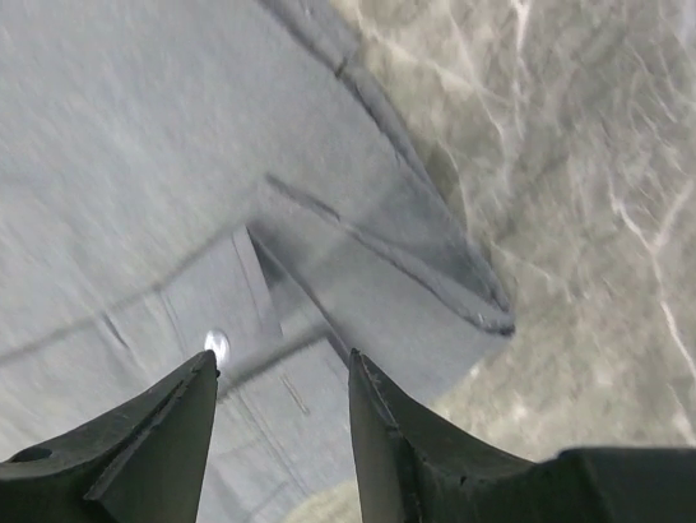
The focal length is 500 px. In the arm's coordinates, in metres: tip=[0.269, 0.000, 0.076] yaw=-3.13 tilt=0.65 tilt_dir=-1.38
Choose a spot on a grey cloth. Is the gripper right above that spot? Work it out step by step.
Grey cloth: at (72, 146)
Going straight down, the gripper lands at: (309, 309)
Error right in the picture ≈ -0.101 m
Error up in the picture ≈ 0.068 m
Picture right, in the arm's axes = (cos(yaw), sin(yaw)) = (cos(-3.13), sin(-3.13)) = (-1.000, -0.012)
Picture up, in the arm's axes = (-sin(yaw), cos(yaw)) = (0.012, -1.000)
Move = error right × picture right + error up × picture up = -0.101 × (-1.000, -0.012) + 0.068 × (0.012, -1.000) = (0.102, -0.067) m
Target = tip + move = (0.269, 0.000) + (0.102, -0.067) = (0.371, -0.067) m
Distance to move = √(0.102² + (-0.067)²) = 0.122 m
Lined up (within 0.02 m)? 0.122 ≥ 0.02, so no
